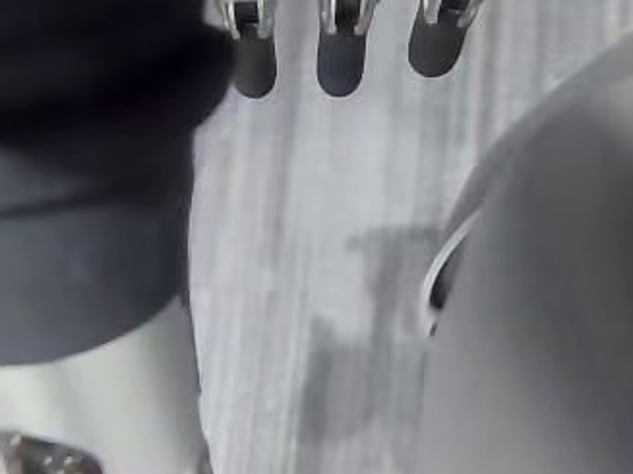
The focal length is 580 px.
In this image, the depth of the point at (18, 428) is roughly 2.3 in.
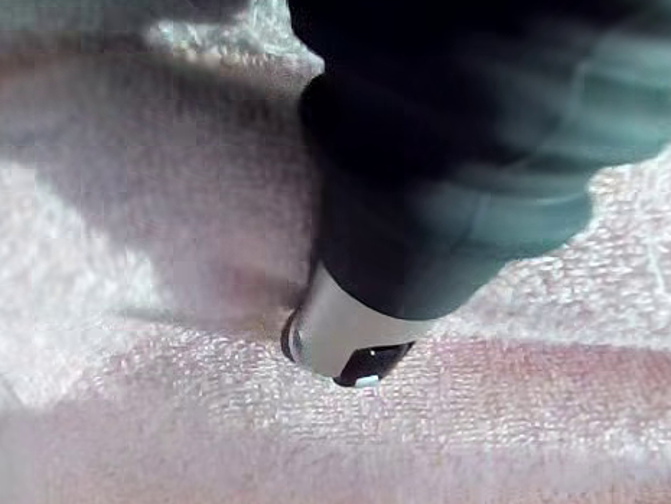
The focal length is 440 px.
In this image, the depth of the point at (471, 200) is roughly 3.0 in.
